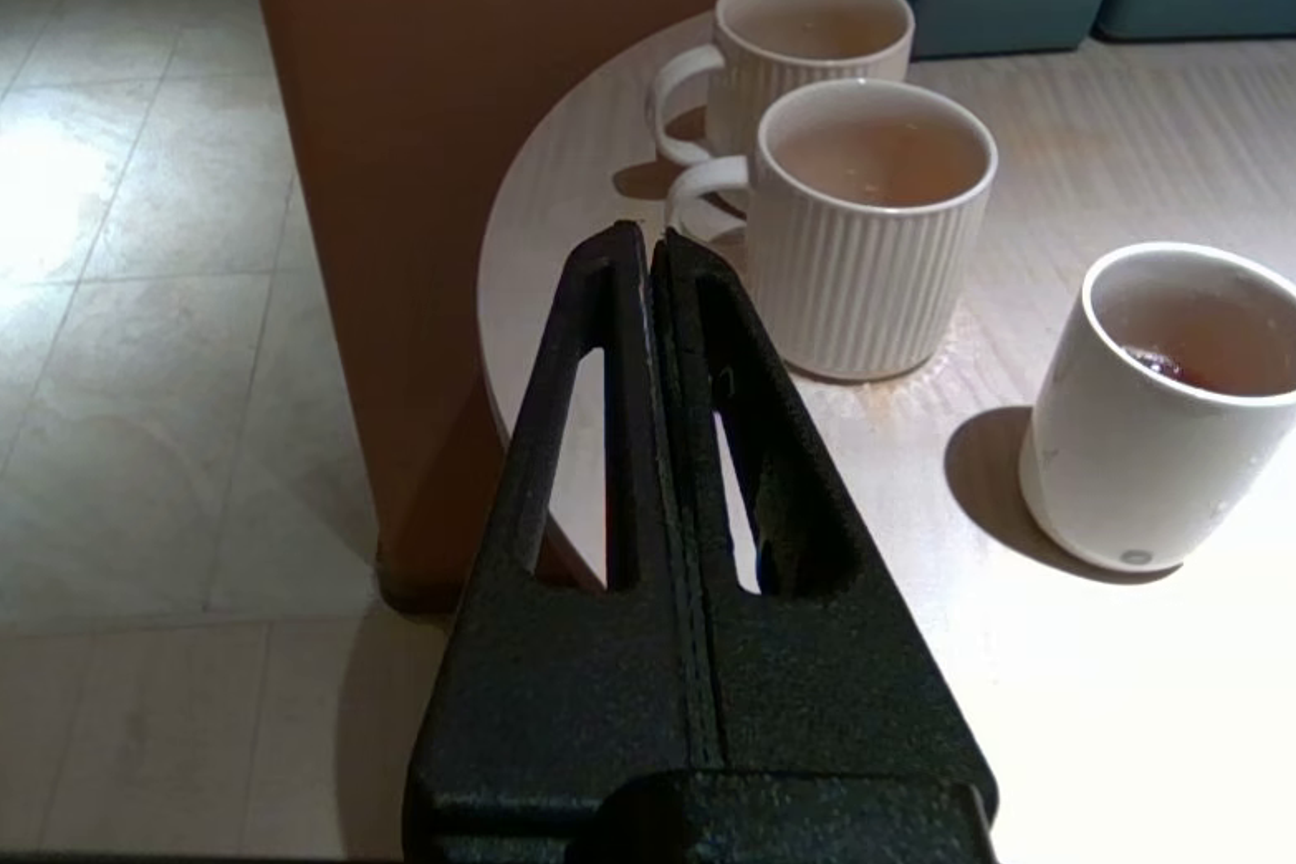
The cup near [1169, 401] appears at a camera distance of 32.6 centimeters.
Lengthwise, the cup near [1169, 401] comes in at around 11.9 centimeters.
